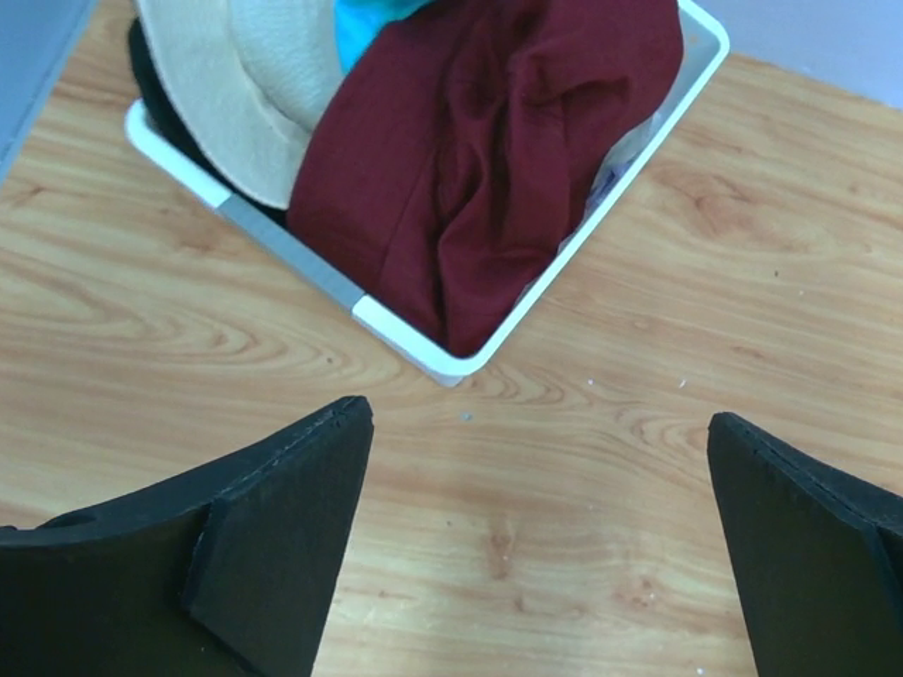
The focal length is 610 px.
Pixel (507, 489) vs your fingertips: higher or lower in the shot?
lower
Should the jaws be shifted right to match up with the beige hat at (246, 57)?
no
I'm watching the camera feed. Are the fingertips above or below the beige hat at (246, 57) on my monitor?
below
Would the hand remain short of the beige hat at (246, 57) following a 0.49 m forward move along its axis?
no
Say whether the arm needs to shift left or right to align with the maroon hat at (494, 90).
left
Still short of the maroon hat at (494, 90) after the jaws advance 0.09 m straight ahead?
yes
